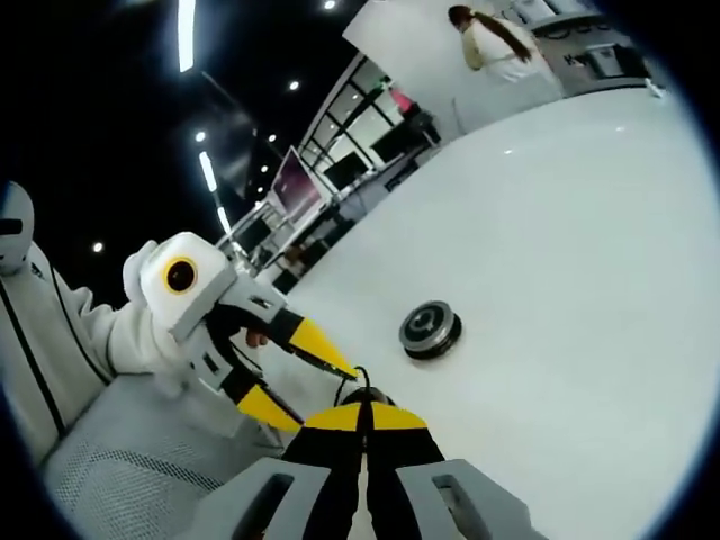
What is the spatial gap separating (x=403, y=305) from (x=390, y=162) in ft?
7.403

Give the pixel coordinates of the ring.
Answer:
(344, 388)

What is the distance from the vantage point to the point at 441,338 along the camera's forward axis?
142 millimetres

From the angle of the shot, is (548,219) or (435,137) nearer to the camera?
(548,219)

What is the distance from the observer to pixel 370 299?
0.940 ft

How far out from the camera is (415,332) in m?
0.158

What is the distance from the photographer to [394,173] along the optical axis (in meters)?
1.993

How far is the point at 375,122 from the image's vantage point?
112.23 inches

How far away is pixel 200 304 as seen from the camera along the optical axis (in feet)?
0.468

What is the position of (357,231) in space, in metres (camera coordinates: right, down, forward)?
(-0.016, -0.146, 0.643)

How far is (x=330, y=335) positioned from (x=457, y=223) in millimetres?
218

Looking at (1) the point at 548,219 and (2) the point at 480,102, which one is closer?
(1) the point at 548,219

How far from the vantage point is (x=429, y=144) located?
2.087 m

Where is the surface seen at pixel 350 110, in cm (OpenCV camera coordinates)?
(-19.1, -261.8, 288.1)

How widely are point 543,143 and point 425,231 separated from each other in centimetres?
31.1

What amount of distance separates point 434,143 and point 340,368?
2557mm

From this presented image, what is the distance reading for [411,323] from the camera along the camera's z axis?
6.58 inches

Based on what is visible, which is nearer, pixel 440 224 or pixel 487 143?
pixel 440 224
